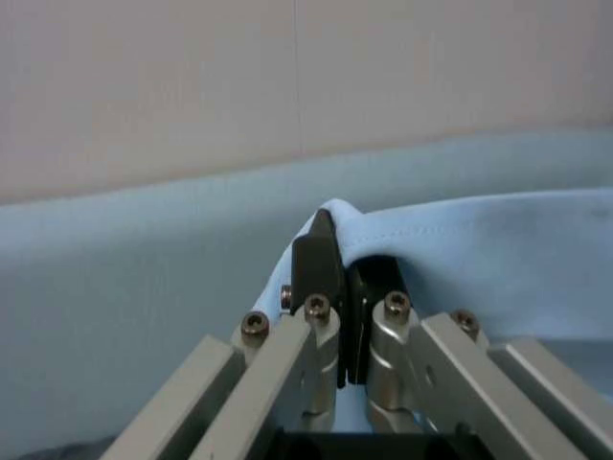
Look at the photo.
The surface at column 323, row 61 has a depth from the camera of 532 millimetres.
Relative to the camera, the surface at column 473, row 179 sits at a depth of 580 millimetres.
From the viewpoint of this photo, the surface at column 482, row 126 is 634 millimetres away.
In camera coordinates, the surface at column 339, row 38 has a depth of 520 millimetres.
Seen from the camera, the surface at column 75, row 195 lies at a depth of 562 millimetres.
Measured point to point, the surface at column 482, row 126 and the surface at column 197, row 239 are 577 millimetres apart.
